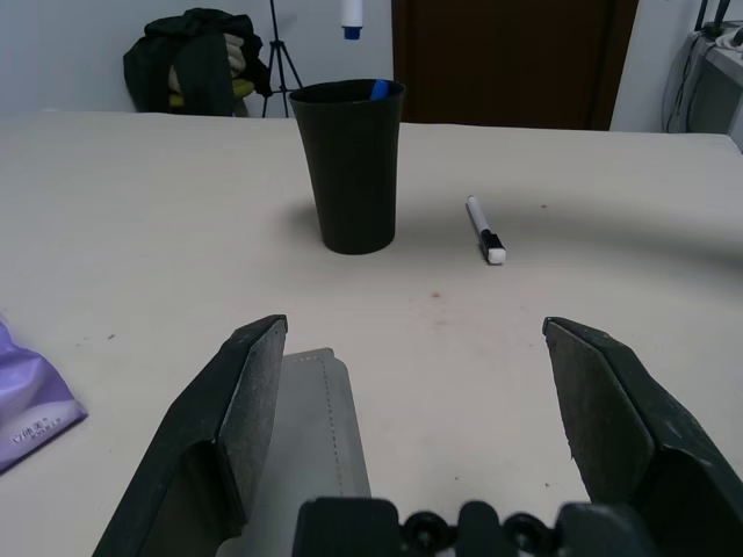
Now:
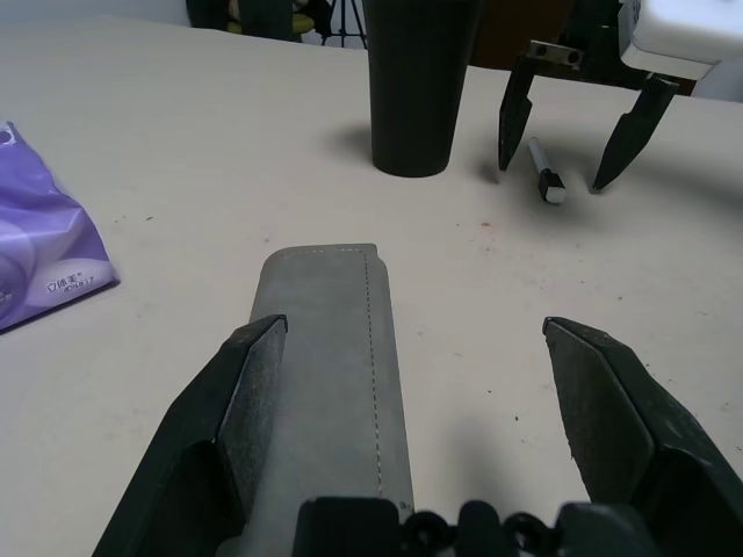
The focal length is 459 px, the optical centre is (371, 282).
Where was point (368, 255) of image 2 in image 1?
[326, 362]
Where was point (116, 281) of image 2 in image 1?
[83, 415]
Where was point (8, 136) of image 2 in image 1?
out of view
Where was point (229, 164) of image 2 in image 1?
[184, 264]
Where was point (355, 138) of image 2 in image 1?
[304, 218]
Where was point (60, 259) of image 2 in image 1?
[24, 410]
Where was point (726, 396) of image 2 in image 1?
hidden
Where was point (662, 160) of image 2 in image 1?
[589, 203]
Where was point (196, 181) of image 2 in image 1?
[154, 288]
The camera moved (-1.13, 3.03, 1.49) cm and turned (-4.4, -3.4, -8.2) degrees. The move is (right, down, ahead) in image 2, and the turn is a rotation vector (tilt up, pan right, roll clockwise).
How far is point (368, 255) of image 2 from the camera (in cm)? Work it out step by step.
In image 1: (326, 362)
Lens distortion: small
With the camera's turn undone = (326, 362) rotated by (4.4, 3.4, 8.2) degrees = (345, 321)
Disparity in y = 321 - 255 = 66 px
Pixels from centre = 321 - 282 = 39 px
Depth = (focal length × move down - pixels from centre × move ahead) / disparity = (459 × 3.03 - 39 × 1.49) / 66 = (1390.77 - 58.11) / 66 = 1332.66 / 66 = 20.2 cm
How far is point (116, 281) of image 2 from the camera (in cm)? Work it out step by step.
In image 1: (83, 415)
Lens distortion: small
With the camera's turn undone = (83, 415) rotated by (4.4, 3.4, 8.2) degrees = (111, 336)
Disparity in y = 336 - 281 = 55 px
Pixels from centre = 336 - 282 = 54 px
Depth = (focal length × move down - pixels from centre × move ahead) / disparity = (459 × 3.03 - 54 × 1.49) / 55 = (1390.77 - 80.46) / 55 = 1310.31 / 55 = 23.8 cm
